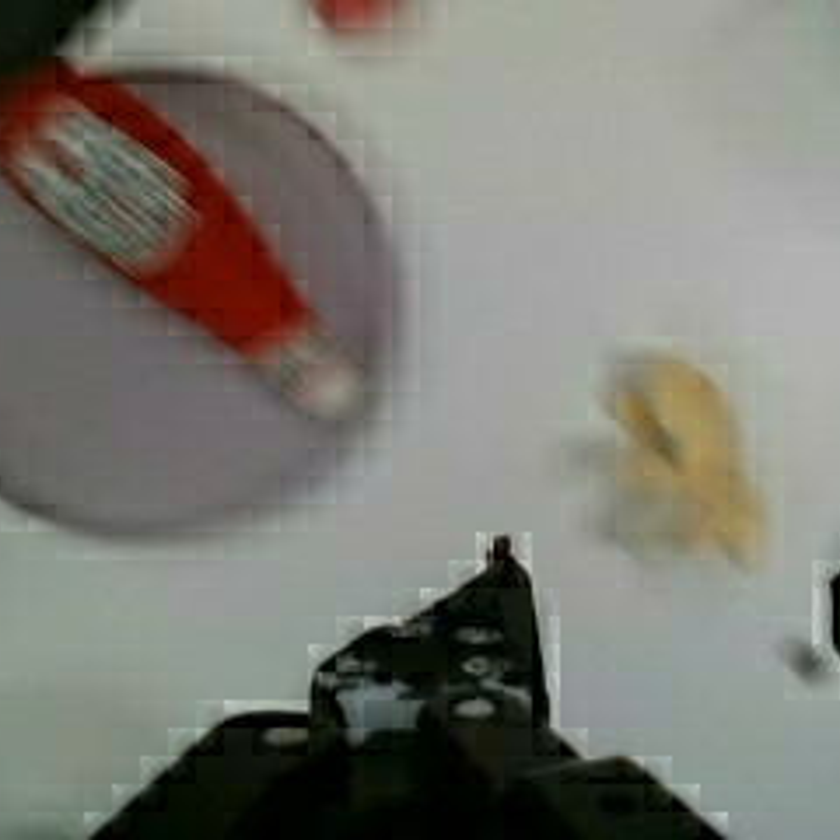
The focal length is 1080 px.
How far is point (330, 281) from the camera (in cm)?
55.4
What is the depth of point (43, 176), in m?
0.514
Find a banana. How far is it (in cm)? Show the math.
Position in the image: (684, 460)
Edges: (645, 363), (706, 553)
Size in pixels = √((706 - 645)² + (553 - 363)²) = 200 px
Physical size ≈ 10.5 cm
Depth = focal length · physical size / size in pixels = 1080 · 10.5 / 200 = 56.7 cm
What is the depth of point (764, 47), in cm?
57.8
